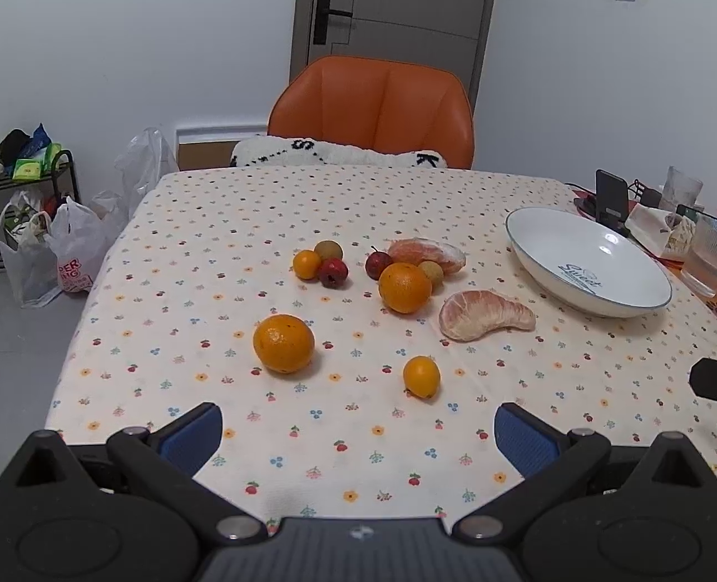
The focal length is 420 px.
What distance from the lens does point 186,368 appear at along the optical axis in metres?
0.26

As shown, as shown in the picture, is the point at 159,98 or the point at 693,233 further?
the point at 159,98

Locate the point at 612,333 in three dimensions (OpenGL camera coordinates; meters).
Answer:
(0.243, -0.039, -0.343)

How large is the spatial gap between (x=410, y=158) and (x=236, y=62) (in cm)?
111.1

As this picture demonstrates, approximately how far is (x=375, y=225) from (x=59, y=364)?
1301 millimetres

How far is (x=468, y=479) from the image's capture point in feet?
0.70

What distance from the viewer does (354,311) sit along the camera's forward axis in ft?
1.09

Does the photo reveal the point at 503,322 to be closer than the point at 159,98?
Yes

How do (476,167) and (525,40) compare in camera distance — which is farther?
(476,167)

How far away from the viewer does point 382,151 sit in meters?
0.95

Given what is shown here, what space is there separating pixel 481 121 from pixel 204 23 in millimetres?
1310

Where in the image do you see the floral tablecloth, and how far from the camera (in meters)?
[308,464], 0.214 meters

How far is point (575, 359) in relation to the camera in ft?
1.01

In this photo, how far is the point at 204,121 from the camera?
1598 millimetres

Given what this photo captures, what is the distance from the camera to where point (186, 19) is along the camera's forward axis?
1311 mm

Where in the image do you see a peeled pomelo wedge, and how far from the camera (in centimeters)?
(484,314), 32.2 centimeters

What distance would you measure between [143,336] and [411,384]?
0.20 meters

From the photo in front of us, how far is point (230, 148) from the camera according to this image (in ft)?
5.30

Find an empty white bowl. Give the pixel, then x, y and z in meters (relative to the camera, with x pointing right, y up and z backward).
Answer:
(587, 264), at (0.273, 0.034, -0.441)

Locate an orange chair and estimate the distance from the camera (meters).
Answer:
(373, 107), 0.922 meters

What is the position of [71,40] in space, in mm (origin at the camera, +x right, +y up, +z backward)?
(-1198, 1066, -1180)
